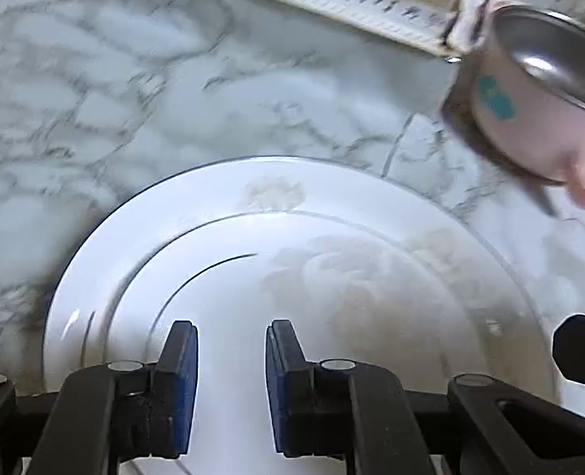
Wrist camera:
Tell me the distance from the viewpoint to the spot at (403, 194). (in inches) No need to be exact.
It's 12 in away.
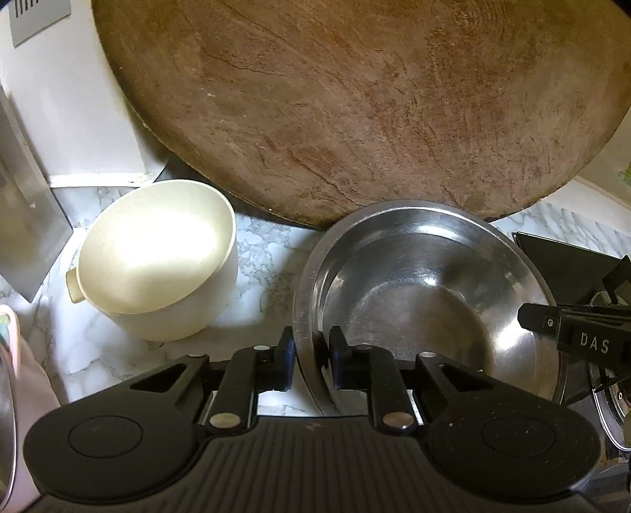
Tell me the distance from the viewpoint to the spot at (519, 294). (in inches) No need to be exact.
It's 7 in away.
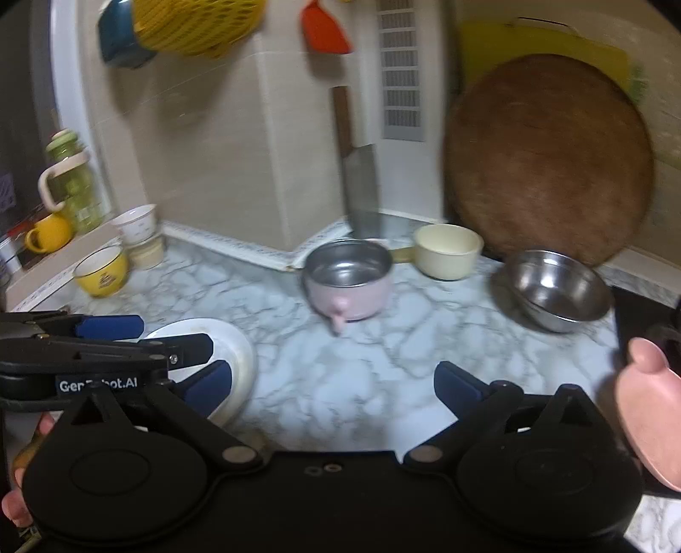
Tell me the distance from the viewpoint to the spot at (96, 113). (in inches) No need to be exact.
It's 19 in away.
